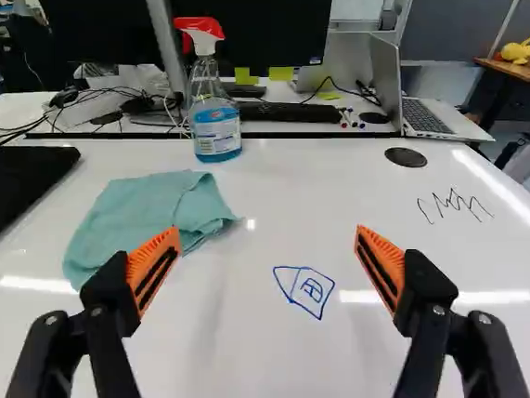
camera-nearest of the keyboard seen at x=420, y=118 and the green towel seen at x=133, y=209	the green towel
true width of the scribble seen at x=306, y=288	5.2 centimeters
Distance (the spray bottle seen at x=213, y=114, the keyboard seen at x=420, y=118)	59.4 centimeters
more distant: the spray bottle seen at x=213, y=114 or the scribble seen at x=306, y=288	the spray bottle
